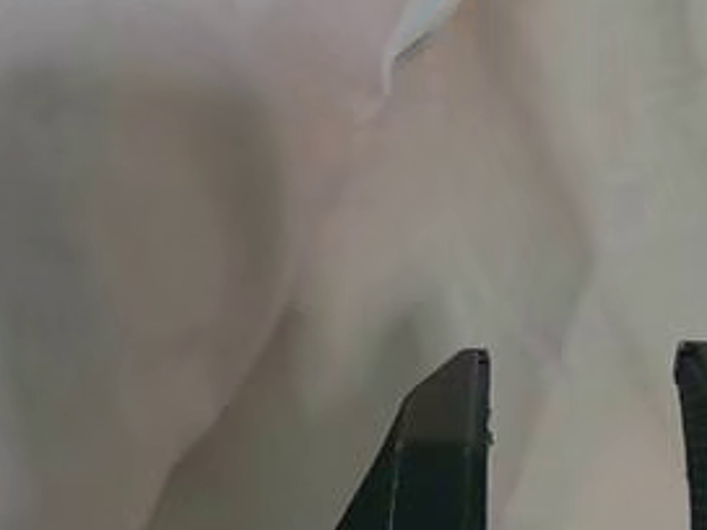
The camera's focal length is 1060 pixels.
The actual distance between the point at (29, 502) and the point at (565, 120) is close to 16 cm.
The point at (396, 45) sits 18 cm from the camera.
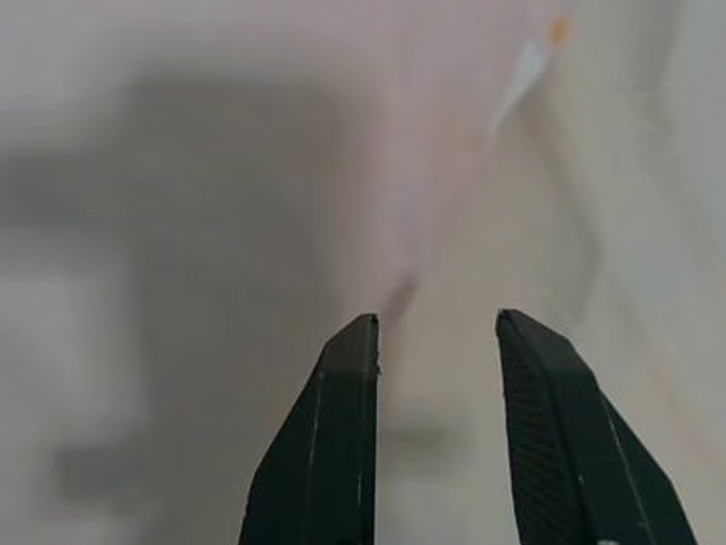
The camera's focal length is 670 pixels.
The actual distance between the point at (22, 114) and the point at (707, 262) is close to 21 cm.
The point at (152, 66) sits 12 cm from the camera.
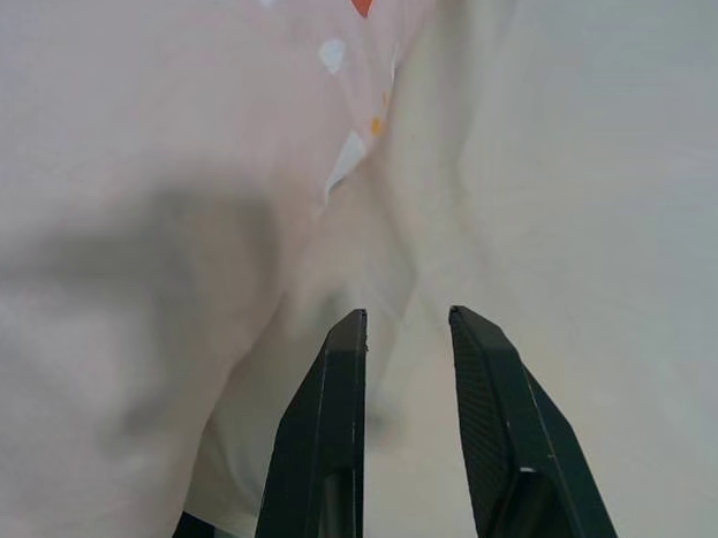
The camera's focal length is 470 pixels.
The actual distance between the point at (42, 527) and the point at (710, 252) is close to 31 cm.
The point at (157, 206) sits 13 cm from the camera.
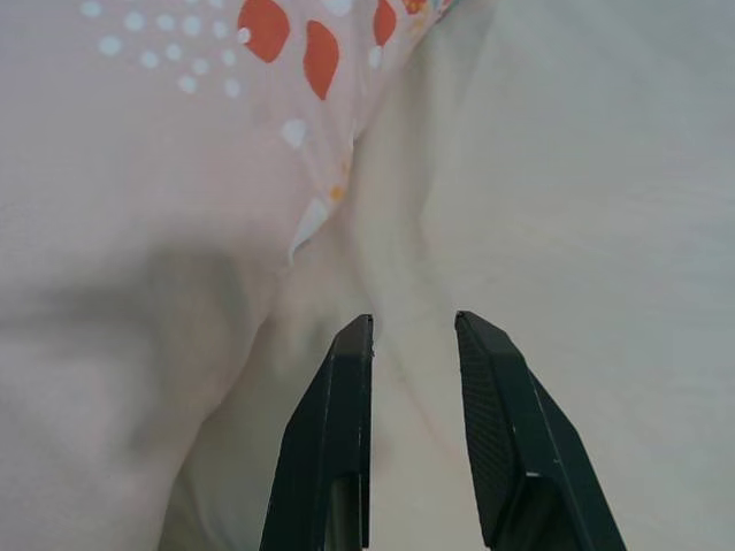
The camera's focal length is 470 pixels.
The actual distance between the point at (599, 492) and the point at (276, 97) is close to 17 cm.
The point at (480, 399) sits 9 cm from the camera.
